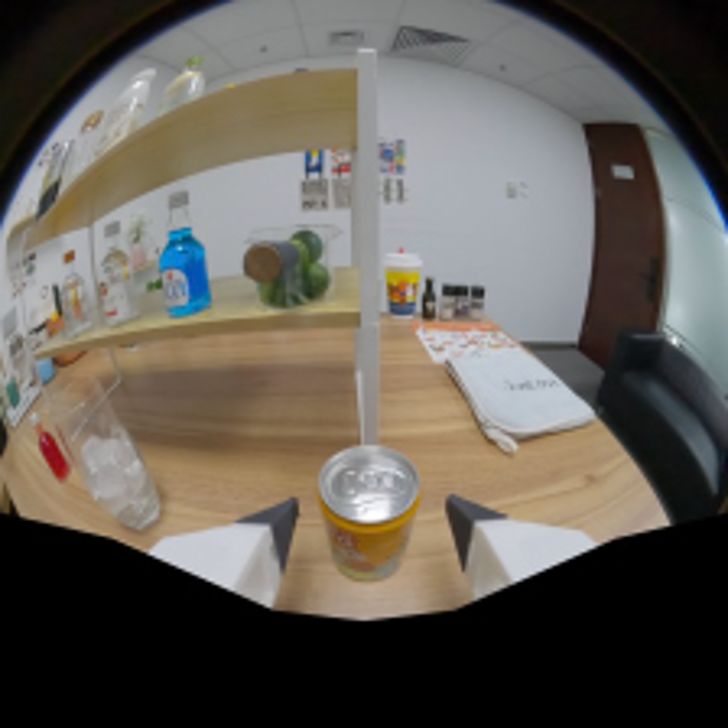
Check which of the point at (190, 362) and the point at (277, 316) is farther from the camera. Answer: the point at (190, 362)
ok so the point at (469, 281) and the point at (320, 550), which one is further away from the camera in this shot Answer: the point at (469, 281)
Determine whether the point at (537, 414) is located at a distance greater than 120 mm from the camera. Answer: yes
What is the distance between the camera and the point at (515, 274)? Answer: approx. 1998 mm
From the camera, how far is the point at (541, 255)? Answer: approx. 1917 mm
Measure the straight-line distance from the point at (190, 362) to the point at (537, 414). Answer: approx. 570 mm
